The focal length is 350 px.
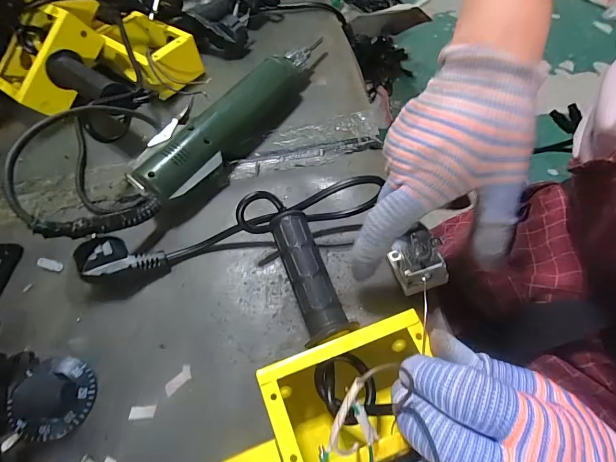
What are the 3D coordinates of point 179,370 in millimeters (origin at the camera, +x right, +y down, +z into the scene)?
(-87, 95, 238)

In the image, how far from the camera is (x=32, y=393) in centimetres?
21.5

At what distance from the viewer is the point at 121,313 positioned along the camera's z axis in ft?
0.864

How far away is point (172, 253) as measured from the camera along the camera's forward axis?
27.6 centimetres

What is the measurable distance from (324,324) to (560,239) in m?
0.207

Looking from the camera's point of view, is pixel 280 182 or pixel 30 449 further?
pixel 280 182

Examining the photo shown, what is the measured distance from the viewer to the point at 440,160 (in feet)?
0.645

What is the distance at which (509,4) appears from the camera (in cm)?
19.4

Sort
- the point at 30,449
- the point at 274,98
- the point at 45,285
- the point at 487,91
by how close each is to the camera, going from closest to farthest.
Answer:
the point at 487,91, the point at 30,449, the point at 45,285, the point at 274,98

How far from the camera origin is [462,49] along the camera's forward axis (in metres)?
0.203

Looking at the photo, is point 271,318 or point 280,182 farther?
point 280,182

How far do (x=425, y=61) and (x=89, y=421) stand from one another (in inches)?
66.25

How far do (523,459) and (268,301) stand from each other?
0.170m

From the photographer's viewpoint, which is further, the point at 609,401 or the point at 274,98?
the point at 274,98

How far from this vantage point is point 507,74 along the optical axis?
0.613 feet

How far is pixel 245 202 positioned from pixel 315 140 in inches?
4.77

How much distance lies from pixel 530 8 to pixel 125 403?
13.21 inches

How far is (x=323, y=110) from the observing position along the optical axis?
0.353m

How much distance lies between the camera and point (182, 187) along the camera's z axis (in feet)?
0.939

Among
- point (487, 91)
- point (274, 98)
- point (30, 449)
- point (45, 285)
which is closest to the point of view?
point (487, 91)

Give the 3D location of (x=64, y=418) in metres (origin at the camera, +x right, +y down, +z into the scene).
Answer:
(-0.156, 0.120, 0.225)

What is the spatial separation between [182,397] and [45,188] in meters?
0.245

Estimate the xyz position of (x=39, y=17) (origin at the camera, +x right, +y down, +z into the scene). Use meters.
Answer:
(-0.273, -0.218, 0.358)
